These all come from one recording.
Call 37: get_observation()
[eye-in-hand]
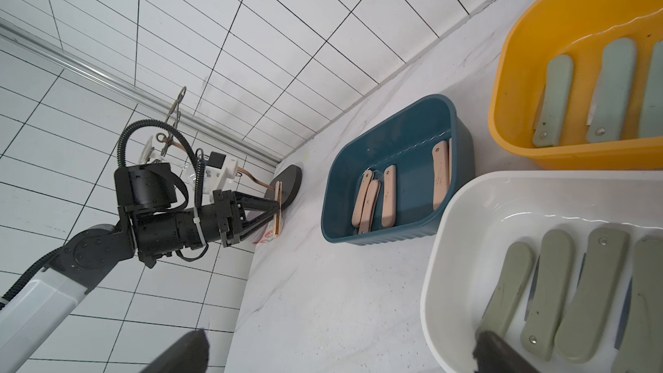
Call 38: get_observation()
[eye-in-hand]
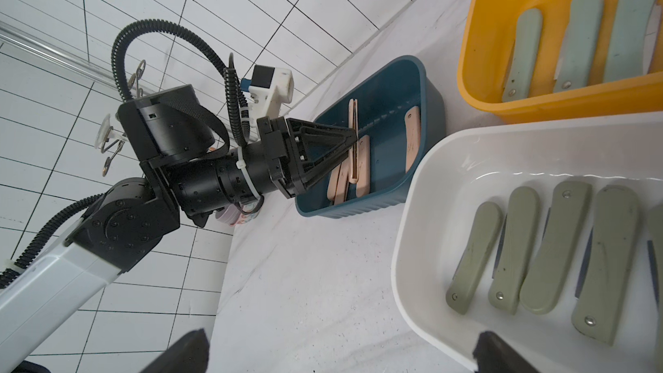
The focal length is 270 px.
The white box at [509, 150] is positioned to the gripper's right.
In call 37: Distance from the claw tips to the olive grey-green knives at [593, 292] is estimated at 0.222 meters.
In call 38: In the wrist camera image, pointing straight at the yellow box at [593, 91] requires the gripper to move up.
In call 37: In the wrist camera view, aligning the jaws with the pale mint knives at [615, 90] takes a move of 0.237 meters to the right and 0.055 meters up.
